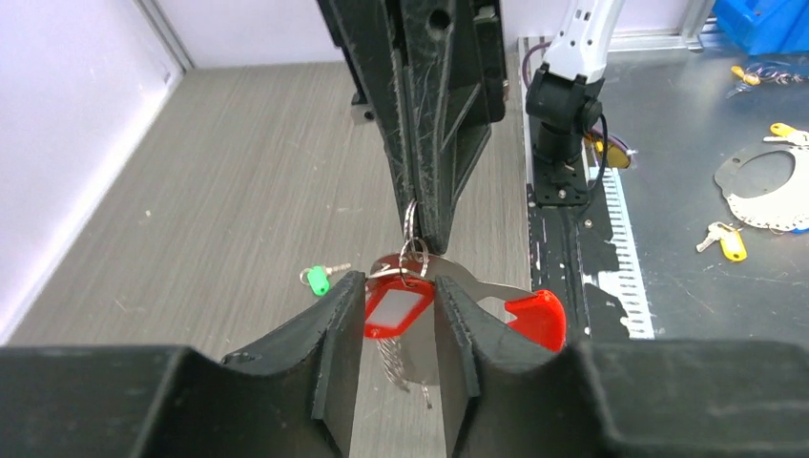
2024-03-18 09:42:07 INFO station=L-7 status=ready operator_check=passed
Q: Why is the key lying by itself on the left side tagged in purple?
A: Its tag is green, not purple.
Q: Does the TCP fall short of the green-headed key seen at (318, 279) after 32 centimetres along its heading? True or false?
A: false
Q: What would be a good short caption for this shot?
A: Two robot grippers at a red key tag
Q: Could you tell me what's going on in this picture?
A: A dark gripper in the foreground is at a red tag with a pale centre, while another dark gripper reaches down from above to the tag's metal ring, over a grey surface with tagged keys and a shiny metal ring-shaped object lying around.
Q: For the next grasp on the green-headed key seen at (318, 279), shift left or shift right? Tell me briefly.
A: Should be left.
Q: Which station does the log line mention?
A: L-7
